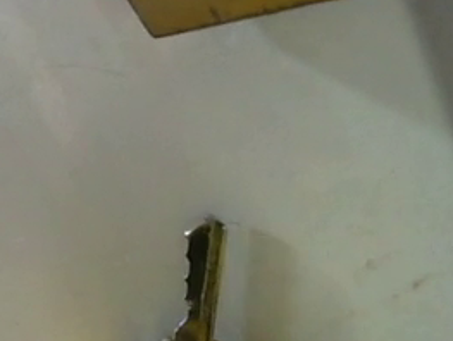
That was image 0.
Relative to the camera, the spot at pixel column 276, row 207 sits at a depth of 8.3 cm.
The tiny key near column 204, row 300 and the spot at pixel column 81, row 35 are 3.6 cm apart.
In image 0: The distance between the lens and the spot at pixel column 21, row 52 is 7.8 cm.
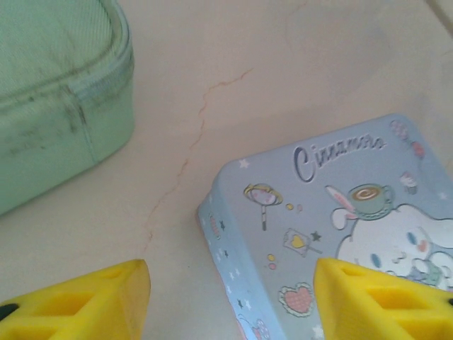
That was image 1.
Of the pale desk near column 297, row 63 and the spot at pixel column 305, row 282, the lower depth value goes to the spot at pixel column 305, row 282.
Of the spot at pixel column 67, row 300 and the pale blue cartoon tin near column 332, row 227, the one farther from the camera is the pale blue cartoon tin near column 332, row 227.
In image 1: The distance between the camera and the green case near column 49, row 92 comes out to 12.8 cm.
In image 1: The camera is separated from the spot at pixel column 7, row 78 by 12.1 cm.
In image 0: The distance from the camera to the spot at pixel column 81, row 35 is 7.7 cm.
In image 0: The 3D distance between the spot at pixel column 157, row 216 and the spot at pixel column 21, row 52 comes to 2.6 cm.
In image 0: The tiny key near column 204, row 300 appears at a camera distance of 8.6 cm.
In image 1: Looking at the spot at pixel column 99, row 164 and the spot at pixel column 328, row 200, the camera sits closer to the spot at pixel column 328, row 200.
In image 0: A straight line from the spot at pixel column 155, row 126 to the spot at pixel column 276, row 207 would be 1.8 cm long.
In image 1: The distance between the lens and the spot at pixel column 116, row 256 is 18.7 cm.
